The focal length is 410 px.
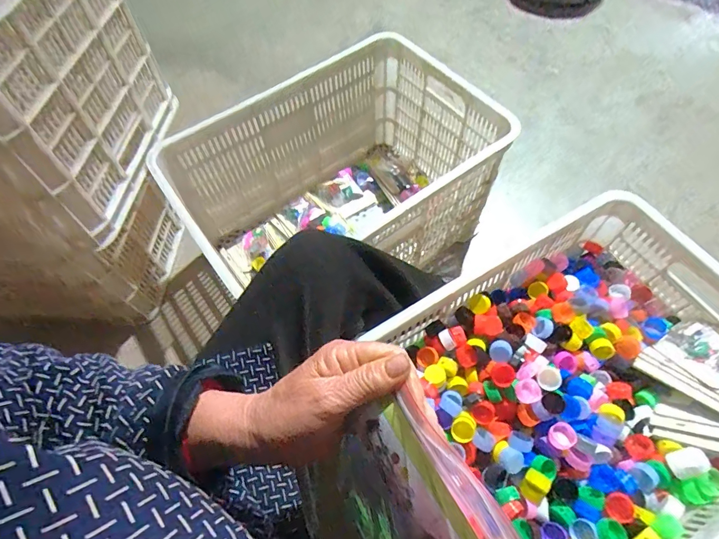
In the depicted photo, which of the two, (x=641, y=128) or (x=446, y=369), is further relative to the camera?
(x=641, y=128)

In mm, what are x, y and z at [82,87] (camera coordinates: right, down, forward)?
(-405, -267, 597)

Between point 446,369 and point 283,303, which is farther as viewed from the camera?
point 446,369

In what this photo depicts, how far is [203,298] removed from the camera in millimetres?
969

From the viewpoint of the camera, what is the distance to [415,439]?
24.8cm

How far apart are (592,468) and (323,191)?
2.600 feet

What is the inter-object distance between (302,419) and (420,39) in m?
1.555

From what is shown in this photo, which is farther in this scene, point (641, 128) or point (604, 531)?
point (641, 128)

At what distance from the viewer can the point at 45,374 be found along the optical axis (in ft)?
0.989

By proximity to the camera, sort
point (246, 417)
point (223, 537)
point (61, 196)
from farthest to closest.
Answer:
1. point (61, 196)
2. point (246, 417)
3. point (223, 537)

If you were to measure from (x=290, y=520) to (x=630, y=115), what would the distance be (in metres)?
1.294

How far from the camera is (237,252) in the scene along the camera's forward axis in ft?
3.217

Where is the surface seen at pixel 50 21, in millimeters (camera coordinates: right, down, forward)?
(-398, -320, 526)

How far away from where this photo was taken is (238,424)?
0.892 feet

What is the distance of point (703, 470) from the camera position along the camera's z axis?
512 millimetres

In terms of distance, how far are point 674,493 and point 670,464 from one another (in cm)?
3.4

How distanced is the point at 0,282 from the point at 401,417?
2.720 feet

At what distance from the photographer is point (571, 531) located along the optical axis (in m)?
0.524

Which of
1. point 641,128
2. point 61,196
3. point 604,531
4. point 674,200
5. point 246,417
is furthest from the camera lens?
point 641,128

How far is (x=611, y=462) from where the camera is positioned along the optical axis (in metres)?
0.571

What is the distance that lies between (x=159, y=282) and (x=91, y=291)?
0.584ft

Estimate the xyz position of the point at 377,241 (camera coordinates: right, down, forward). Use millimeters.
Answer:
(32, -48, 714)

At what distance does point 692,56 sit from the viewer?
125.2 centimetres
